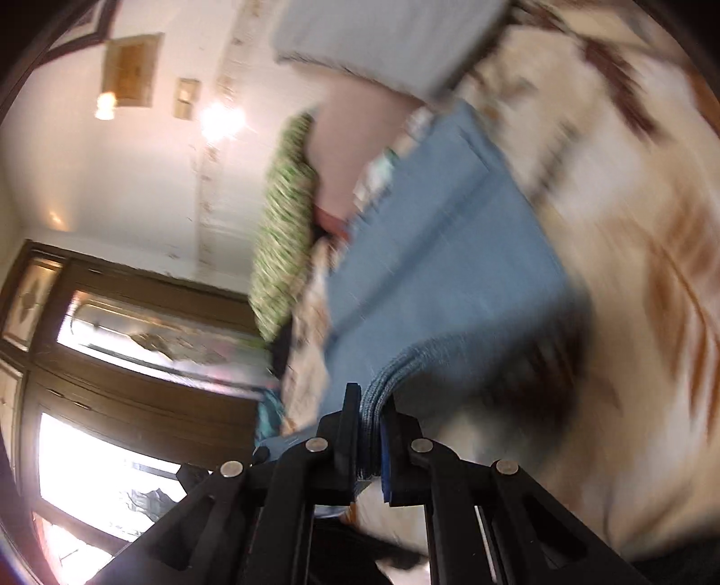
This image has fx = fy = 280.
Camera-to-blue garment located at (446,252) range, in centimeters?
29.2 cm.

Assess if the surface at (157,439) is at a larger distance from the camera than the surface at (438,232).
Yes.

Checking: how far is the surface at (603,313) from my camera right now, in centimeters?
12.2 cm.

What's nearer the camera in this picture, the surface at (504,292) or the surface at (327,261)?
The surface at (504,292).

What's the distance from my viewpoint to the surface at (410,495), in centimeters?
6.6 cm.

